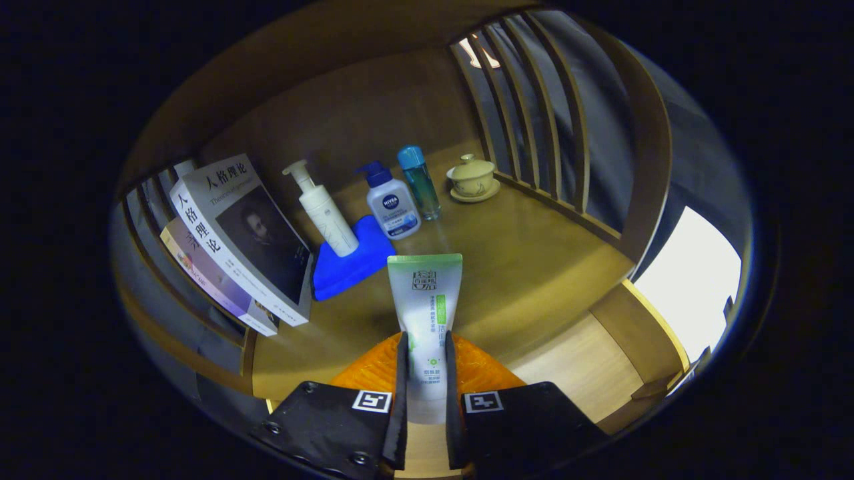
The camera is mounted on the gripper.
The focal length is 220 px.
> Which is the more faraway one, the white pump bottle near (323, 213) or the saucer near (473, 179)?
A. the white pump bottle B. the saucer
B. the saucer
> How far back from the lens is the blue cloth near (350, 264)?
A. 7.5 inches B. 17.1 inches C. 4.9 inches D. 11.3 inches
D. 11.3 inches
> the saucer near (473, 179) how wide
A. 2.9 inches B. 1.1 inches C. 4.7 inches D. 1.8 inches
A. 2.9 inches
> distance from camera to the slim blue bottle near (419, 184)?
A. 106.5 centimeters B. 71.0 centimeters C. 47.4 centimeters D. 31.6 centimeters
D. 31.6 centimeters
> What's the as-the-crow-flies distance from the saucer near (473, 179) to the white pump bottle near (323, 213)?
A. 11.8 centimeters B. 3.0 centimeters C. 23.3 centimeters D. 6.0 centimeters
C. 23.3 centimeters
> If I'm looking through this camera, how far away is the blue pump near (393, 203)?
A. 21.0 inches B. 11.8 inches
B. 11.8 inches
